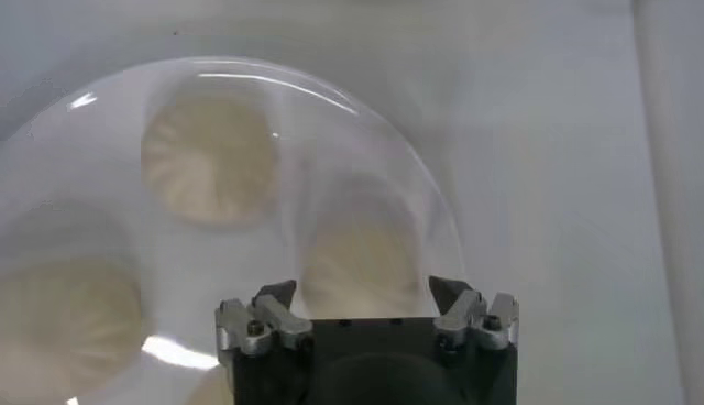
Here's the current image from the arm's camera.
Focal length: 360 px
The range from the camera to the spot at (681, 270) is 12 in.
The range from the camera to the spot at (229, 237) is 10 in.
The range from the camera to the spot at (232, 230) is 10 in.
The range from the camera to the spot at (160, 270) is 9 in.
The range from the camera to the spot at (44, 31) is 9 in.
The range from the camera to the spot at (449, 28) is 12 in.
